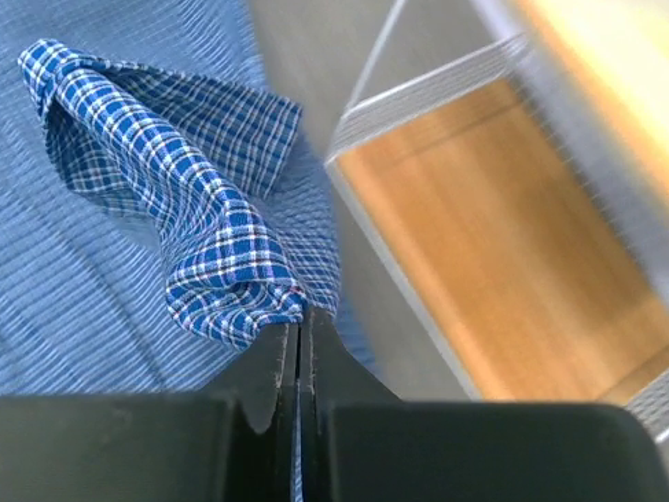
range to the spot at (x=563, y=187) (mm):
483
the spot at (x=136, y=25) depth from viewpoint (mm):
449
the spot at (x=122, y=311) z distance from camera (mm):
374
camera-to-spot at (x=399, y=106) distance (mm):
425
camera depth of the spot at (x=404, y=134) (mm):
463
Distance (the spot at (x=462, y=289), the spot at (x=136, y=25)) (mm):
350
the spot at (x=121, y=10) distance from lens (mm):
450
